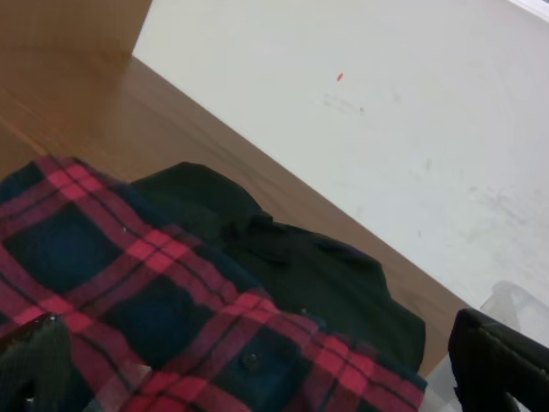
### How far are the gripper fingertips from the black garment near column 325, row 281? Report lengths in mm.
308 millimeters.

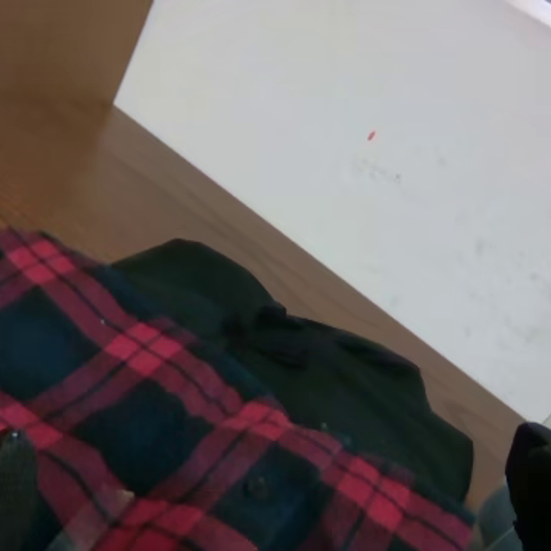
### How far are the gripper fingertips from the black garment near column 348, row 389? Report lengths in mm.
301 millimeters.

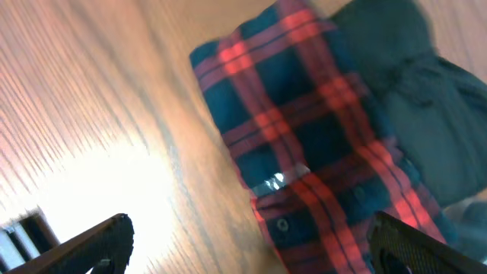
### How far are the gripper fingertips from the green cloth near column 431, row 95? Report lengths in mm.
345 millimeters.

